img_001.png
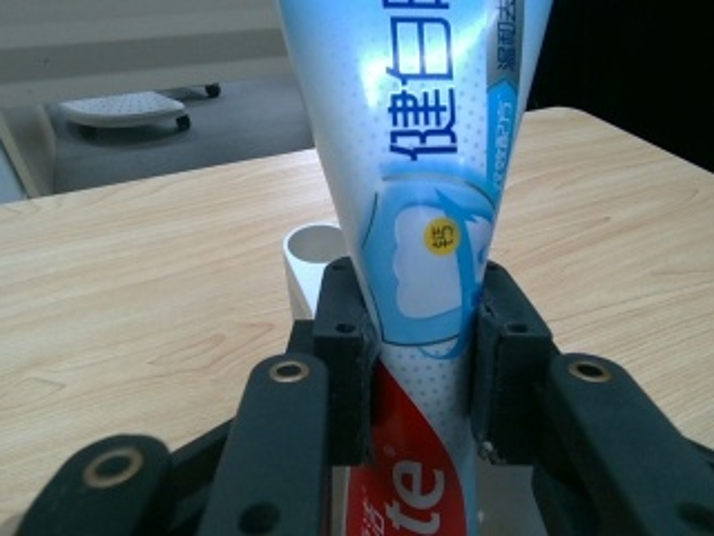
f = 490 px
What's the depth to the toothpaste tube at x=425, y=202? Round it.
~8 cm
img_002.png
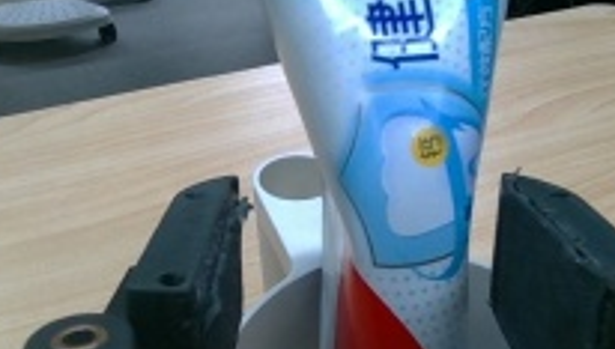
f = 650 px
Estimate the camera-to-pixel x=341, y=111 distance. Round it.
~8 cm
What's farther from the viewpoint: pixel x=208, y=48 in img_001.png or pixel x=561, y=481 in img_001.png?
pixel x=208, y=48 in img_001.png
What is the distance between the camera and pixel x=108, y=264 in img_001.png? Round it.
~29 cm
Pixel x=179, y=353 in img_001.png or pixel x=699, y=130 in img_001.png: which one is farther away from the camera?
pixel x=699, y=130 in img_001.png
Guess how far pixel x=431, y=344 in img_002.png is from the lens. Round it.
~8 cm
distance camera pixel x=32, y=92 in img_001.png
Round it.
~121 cm
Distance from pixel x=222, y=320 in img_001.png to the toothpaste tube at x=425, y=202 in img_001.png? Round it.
~20 cm
